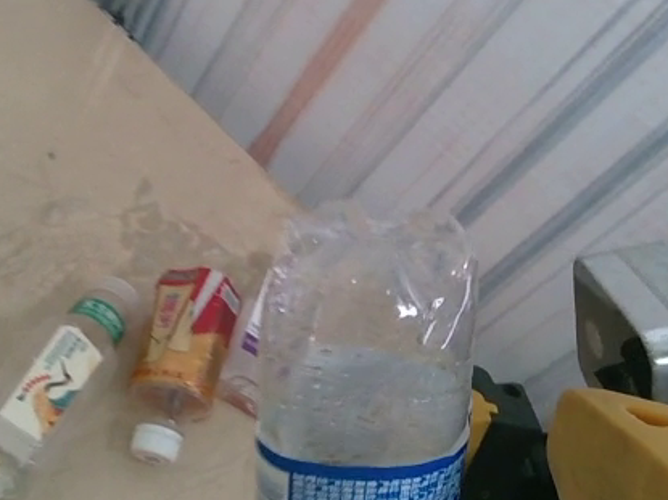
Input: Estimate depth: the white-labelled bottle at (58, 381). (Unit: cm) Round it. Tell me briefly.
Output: The white-labelled bottle at (58, 381) sits 34 cm from the camera.
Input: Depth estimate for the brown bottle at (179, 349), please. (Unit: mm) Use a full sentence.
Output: Looking through the camera, the brown bottle at (179, 349) is about 413 mm away.
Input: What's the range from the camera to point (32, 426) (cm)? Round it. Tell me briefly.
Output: From the lens, point (32, 426) is about 31 cm away.
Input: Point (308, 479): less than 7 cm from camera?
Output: No.
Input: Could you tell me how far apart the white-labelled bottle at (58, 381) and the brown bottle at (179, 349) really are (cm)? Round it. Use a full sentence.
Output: A straight line from the white-labelled bottle at (58, 381) to the brown bottle at (179, 349) would be 9 cm long.
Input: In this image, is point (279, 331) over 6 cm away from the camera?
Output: Yes.
